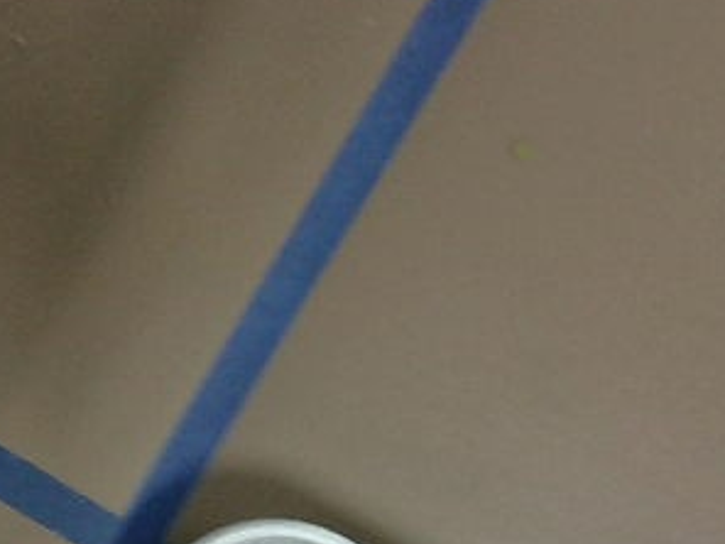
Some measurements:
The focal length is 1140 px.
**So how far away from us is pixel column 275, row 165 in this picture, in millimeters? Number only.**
234

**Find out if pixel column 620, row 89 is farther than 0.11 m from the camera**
Yes.

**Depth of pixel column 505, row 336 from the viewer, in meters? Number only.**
0.243

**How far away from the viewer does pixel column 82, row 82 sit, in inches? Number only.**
8.9

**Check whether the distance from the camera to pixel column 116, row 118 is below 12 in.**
Yes.

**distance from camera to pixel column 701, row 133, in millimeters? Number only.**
250

